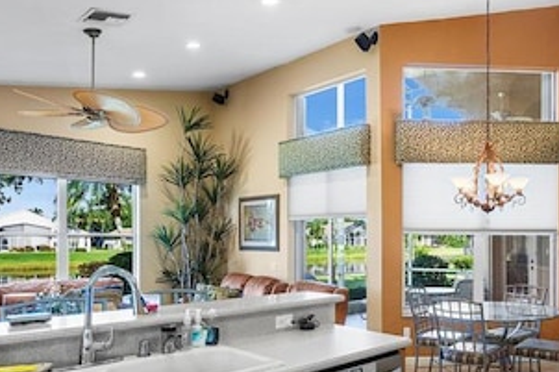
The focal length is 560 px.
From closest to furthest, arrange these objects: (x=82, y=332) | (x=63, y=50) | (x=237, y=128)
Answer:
(x=82, y=332) < (x=63, y=50) < (x=237, y=128)

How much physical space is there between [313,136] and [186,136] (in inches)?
96.3

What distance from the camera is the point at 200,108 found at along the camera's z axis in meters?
8.47

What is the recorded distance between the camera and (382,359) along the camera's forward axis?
236cm

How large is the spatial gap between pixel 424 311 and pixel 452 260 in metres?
1.28

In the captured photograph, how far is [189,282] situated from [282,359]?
5.99 meters

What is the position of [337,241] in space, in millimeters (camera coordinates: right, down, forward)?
(692, 646, 6458)

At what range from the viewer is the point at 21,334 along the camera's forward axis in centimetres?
214

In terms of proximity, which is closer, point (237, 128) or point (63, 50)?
point (63, 50)

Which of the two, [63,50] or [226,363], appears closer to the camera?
[226,363]

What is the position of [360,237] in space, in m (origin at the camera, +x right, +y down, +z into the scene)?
(0.90, 0.57, 6.13)

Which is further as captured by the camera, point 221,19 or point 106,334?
point 221,19

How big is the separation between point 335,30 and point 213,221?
3.39 m

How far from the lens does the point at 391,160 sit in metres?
5.72

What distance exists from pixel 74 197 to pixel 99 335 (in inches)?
239

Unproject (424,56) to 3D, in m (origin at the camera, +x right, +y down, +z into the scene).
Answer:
(1.50, -1.32, 5.72)

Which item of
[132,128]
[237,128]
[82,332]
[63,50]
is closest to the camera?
[82,332]

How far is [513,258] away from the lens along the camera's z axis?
5.56 meters

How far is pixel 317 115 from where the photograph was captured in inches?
274

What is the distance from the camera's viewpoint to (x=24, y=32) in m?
5.95

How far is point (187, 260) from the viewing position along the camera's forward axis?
7.98 m

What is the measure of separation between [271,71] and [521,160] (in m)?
3.47

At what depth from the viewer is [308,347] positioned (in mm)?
2456
